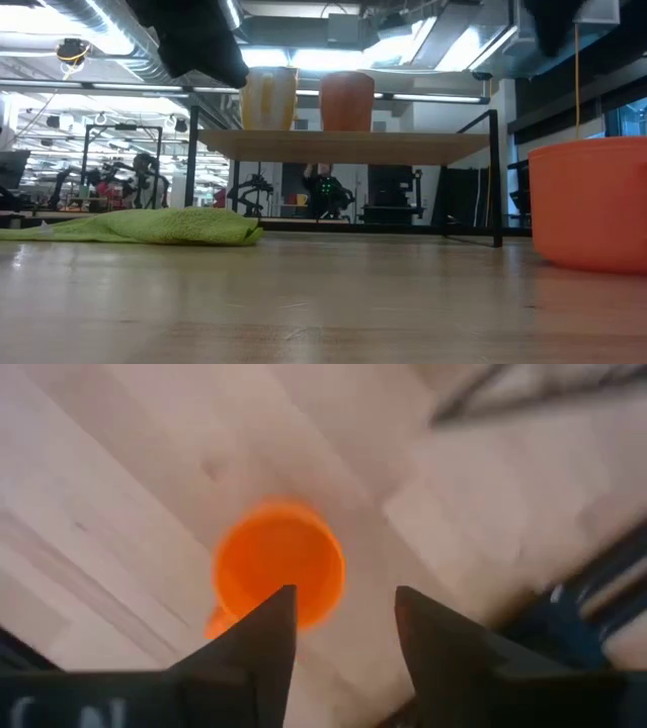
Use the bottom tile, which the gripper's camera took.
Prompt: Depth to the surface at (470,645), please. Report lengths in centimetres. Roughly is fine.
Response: Approximately 7 centimetres.

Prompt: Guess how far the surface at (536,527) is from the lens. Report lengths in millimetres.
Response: Approximately 342 millimetres.

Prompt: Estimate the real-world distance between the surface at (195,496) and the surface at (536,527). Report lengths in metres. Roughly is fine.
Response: Approximately 0.34 metres.

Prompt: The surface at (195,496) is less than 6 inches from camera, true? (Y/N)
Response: N.

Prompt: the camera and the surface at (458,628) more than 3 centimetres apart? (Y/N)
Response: Y.

